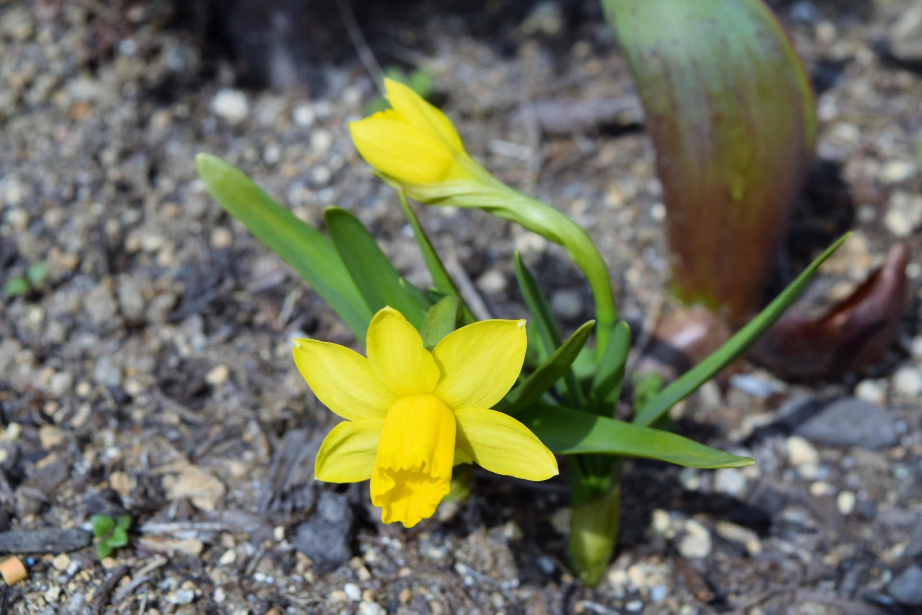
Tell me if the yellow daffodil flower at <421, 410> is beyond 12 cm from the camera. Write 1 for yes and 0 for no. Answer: 1
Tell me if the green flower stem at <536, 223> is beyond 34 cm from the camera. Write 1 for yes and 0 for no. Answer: 0
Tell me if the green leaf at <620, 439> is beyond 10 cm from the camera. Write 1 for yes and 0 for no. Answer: 1
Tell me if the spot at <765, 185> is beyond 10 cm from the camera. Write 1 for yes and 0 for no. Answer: 1
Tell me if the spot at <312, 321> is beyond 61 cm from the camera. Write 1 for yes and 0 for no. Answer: 0
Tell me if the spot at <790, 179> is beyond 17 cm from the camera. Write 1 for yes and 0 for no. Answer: 1
